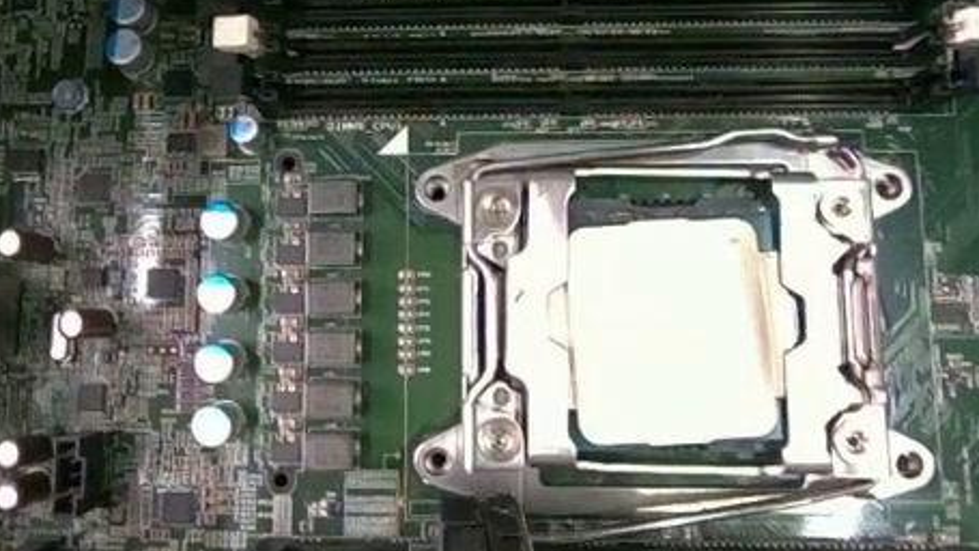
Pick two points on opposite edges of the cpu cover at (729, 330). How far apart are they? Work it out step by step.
True size: about 8.3 cm
Opposite edges: (461, 346), (880, 322)
Size in pixels = sqrt((880 - 461)^2 + (346 - 322)^2) = 420 px
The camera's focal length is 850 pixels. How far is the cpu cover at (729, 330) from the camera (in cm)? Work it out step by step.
Distance from the camera = focal length * true size / size in pixels = 850 * 8.3 / 420 = 16.8 cm
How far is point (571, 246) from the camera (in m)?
0.170
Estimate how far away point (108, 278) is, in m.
0.182
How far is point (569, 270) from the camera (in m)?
0.170
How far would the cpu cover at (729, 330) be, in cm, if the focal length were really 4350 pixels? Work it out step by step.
Distance from the camera = focal length * true size / size in pixels = 4350 * 8.3 / 420 = 86.0 cm
